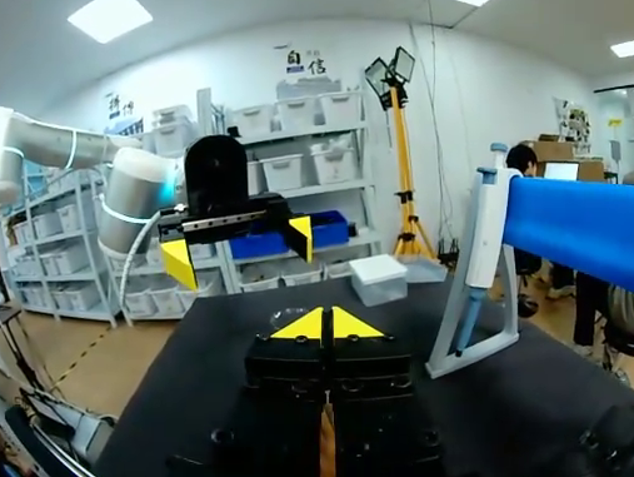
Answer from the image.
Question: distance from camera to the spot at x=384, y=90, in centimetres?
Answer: ~181.4 cm

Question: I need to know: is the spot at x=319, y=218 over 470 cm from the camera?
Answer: No

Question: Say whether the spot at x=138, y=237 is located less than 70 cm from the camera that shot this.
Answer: Yes

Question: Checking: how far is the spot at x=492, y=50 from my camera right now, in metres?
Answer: ~2.087 m

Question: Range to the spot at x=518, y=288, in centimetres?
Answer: ~144.2 cm

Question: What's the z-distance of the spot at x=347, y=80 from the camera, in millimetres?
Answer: ~2119 mm

